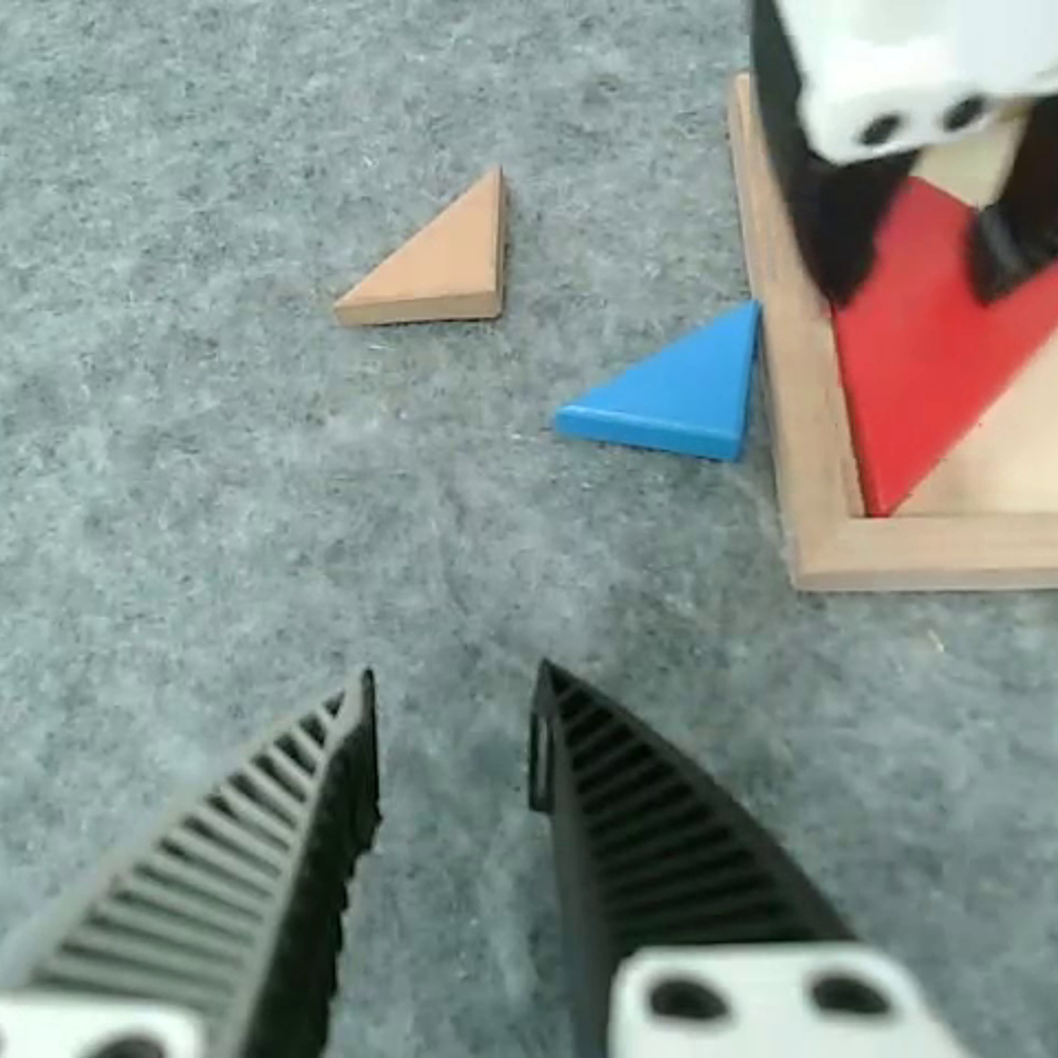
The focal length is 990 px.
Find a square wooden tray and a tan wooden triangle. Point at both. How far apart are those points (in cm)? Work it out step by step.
Square wooden tray: pixel (1015, 554), depth ≈ 16.9 cm
Tan wooden triangle: pixel (444, 274), depth ≈ 20.3 cm
Gap in the image plane ≈ 11.3 cm
Depth gap = 20.3 - 16.9 = 3.4 cm
Straight-line distance = sqrt(gap in the image plane^2 + depth gap^2) = sqrt(11.3^2 + 3.4^2) = 11.8 cm
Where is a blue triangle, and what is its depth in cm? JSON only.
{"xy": [673, 397], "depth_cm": 18.7}
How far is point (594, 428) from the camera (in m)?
0.189
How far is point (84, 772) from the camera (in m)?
0.174
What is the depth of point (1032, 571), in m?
0.169
